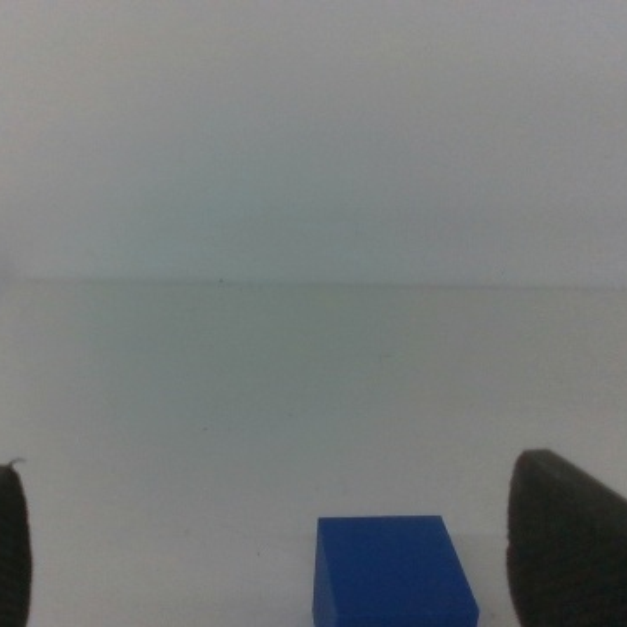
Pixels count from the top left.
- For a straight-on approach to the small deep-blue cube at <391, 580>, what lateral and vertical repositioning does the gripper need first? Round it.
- Right by 5 centimeters; down by 12 centimeters.
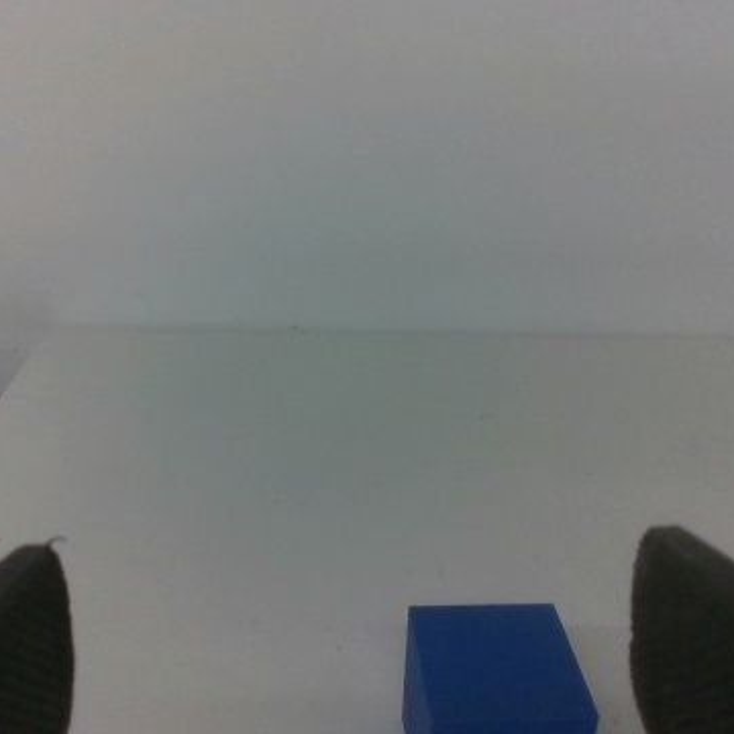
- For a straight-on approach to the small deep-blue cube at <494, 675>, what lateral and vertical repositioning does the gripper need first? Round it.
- Right by 5 centimeters; down by 12 centimeters.
